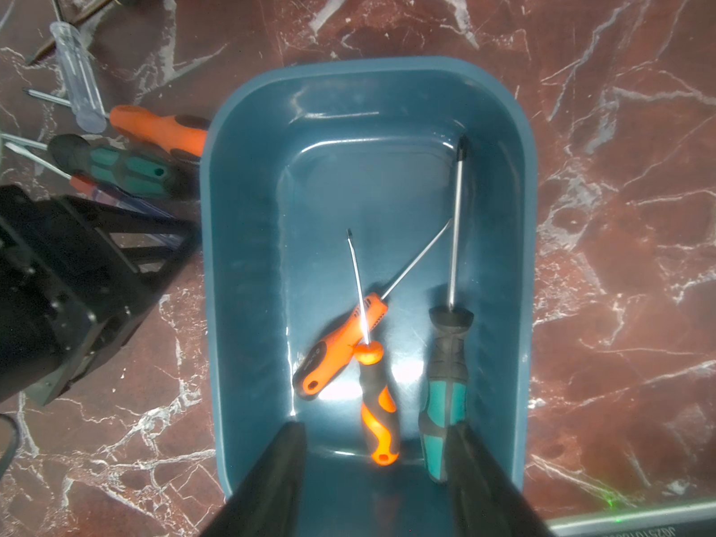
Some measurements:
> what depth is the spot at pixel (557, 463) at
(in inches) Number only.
8.2
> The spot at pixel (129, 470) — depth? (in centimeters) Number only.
27.5
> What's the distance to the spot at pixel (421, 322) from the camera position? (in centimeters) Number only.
21.1
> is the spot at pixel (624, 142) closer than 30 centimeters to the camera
Yes
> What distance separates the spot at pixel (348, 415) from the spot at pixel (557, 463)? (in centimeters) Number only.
15.2
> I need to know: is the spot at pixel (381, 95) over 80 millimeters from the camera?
Yes
